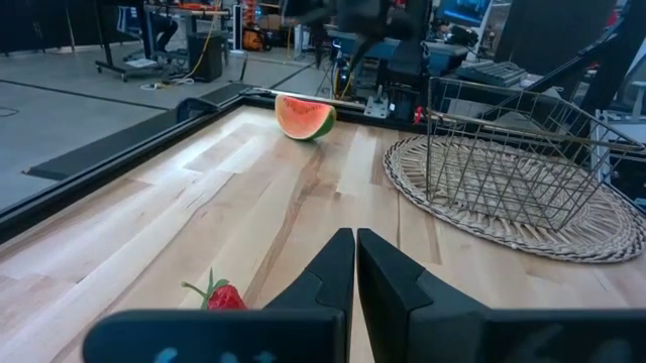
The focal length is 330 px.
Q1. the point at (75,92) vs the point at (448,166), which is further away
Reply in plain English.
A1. the point at (75,92)

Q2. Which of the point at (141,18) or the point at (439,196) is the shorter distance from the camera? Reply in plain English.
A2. The point at (439,196) sits closer.

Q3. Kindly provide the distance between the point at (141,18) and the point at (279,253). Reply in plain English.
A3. Close to 3.80 m.

